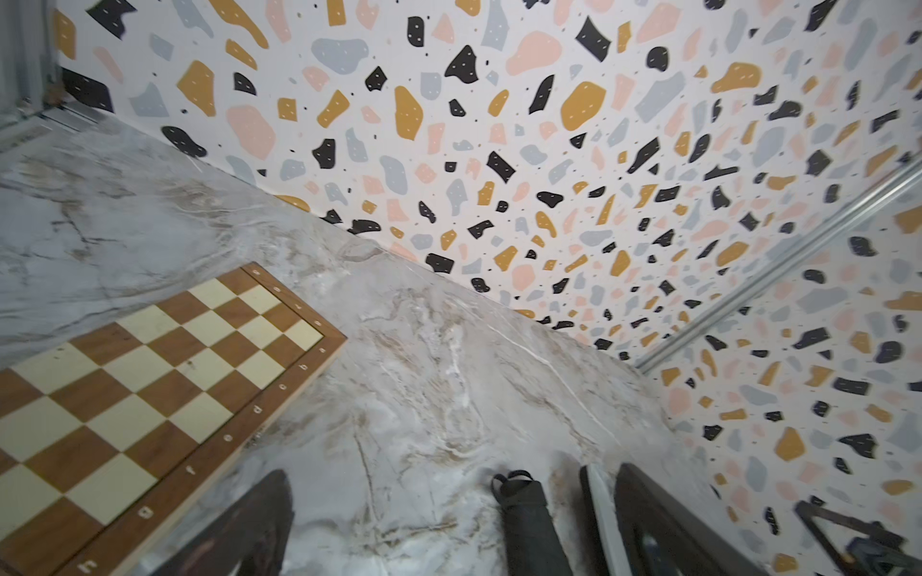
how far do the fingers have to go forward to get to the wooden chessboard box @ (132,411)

It's 0.088 meters.

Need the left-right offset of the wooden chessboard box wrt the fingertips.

About 0.200 meters left.

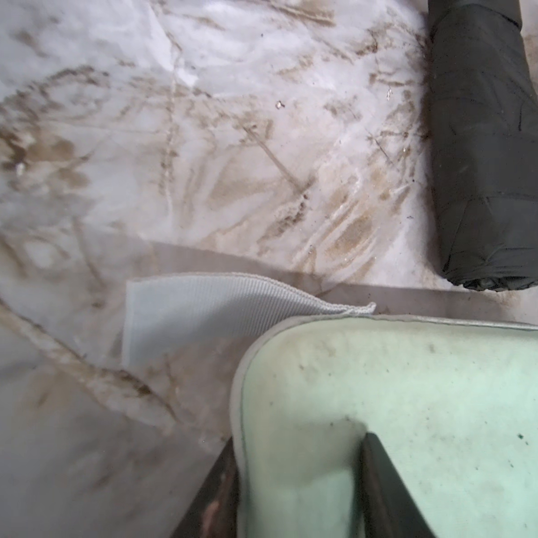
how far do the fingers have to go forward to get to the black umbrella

It's 0.077 meters.

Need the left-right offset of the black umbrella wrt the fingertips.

About 0.080 meters right.

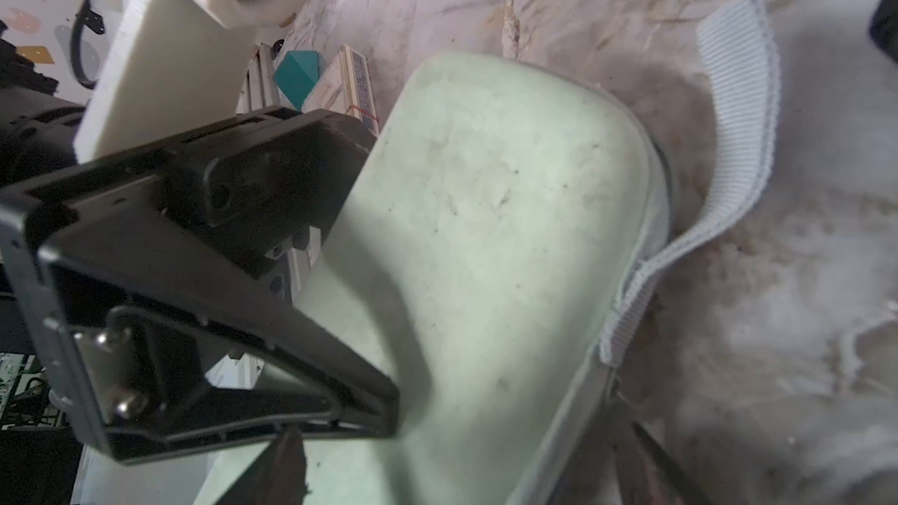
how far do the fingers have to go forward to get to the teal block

It's 0.302 meters.

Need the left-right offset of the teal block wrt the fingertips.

About 0.139 meters left.

